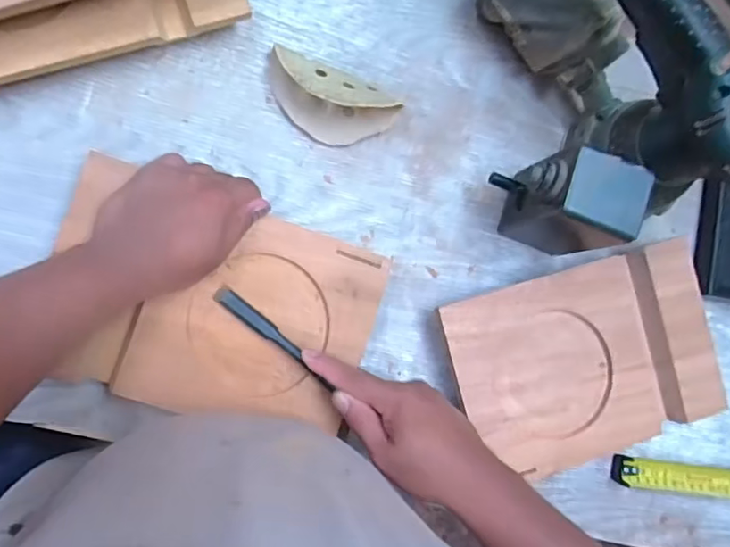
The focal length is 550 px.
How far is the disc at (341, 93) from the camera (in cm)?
46.4
